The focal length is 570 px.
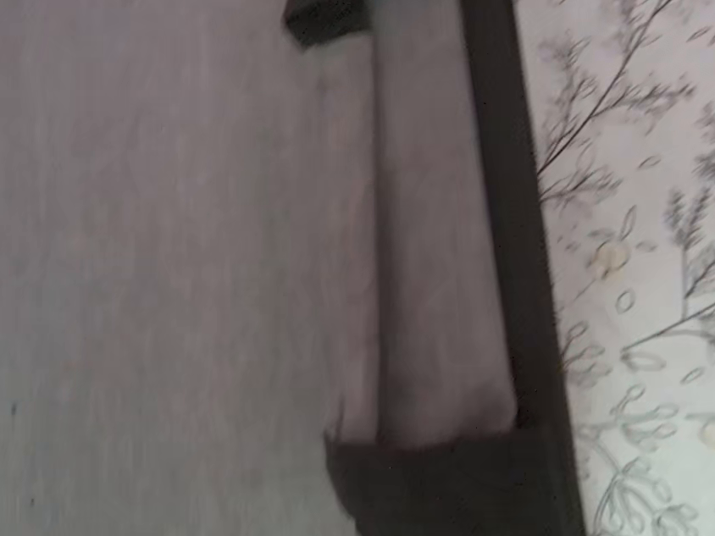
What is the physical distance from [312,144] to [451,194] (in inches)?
1.75

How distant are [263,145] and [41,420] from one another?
0.126 m

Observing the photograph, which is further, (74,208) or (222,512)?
(74,208)

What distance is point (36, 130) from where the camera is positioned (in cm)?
22.6

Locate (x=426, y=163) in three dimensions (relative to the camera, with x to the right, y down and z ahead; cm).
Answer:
(1.9, -2.6, 15.7)

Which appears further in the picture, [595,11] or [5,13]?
[5,13]

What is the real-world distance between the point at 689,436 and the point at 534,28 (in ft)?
0.402

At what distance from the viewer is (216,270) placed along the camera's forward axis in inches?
7.09

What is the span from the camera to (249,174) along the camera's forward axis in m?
0.179

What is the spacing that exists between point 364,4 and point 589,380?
124 mm

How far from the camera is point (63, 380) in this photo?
20.5 cm

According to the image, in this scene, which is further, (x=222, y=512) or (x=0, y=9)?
(x=0, y=9)

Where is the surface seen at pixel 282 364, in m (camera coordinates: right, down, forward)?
(-0.022, 0.027, 0.168)

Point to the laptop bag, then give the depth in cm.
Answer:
(105,234), 20.3 cm

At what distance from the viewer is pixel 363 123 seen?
0.534ft

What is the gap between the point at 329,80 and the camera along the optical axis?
17.0cm

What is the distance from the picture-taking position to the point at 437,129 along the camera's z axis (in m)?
0.157

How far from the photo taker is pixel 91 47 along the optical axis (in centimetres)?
21.7
